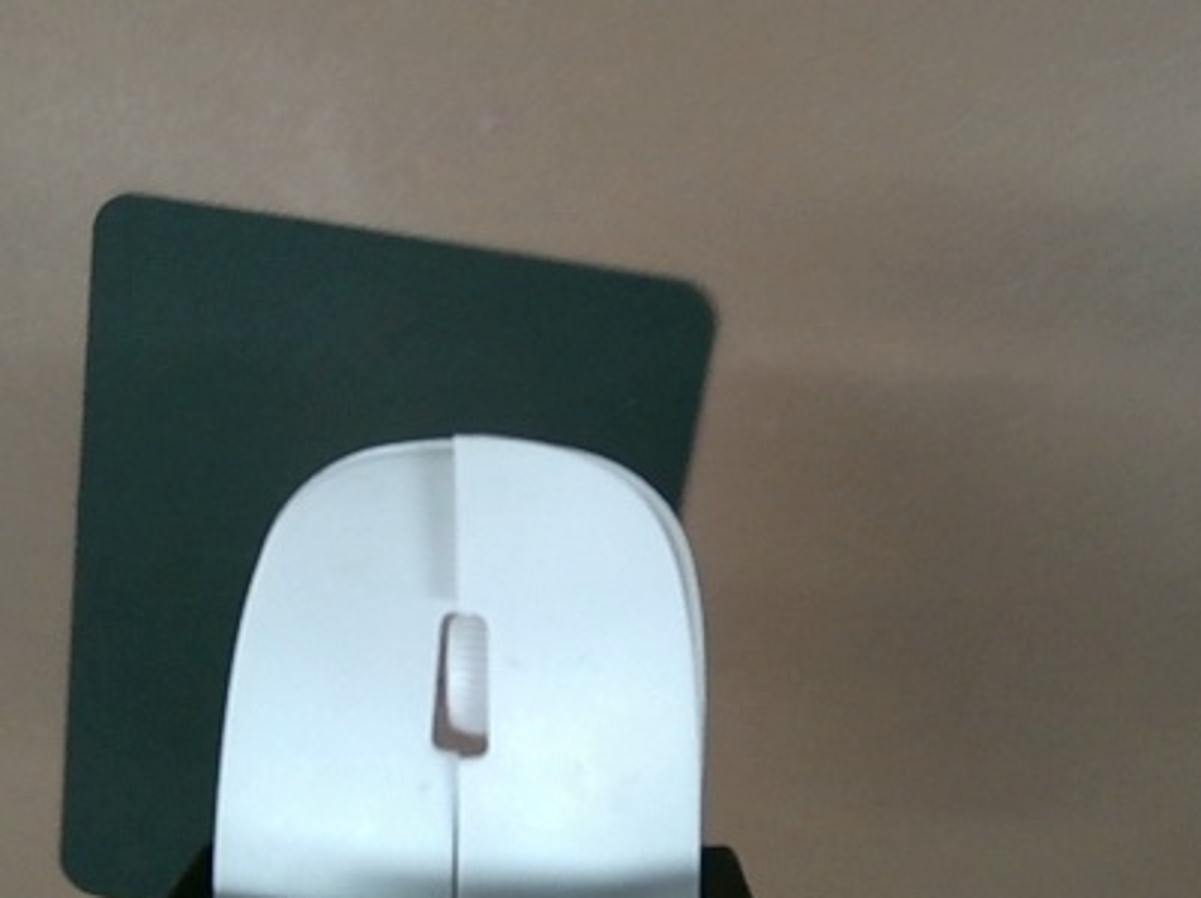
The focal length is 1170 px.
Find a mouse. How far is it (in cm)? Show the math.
Pixel: (456, 800)
Edges: (217, 820), (699, 820)
Apparent span = 699 - 217 = 482 px
Physical span ≈ 5.6 cm
Distance from the camera = focal length · physical span / apparent span = 1170 · 5.6 / 482 = 13.6 cm
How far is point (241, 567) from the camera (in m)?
0.32
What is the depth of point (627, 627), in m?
0.14
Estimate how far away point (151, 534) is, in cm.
32.0
